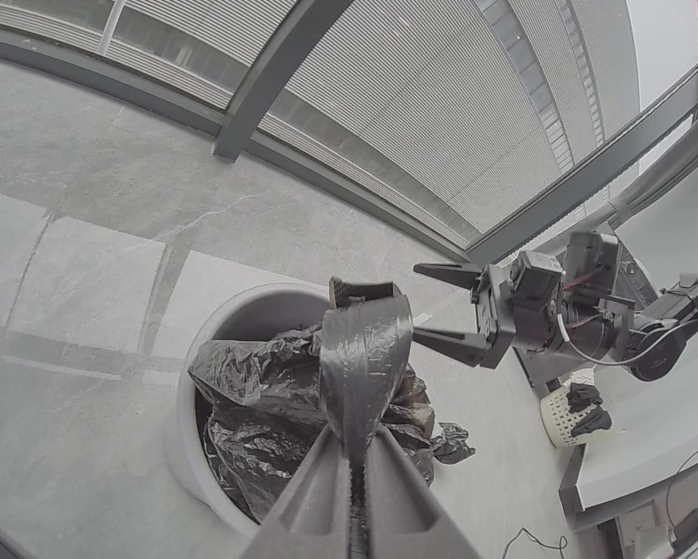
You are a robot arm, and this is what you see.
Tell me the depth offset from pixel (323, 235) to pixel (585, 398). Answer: 0.307 m
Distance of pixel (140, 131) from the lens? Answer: 0.530 m
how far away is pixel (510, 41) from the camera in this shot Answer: 0.631 m
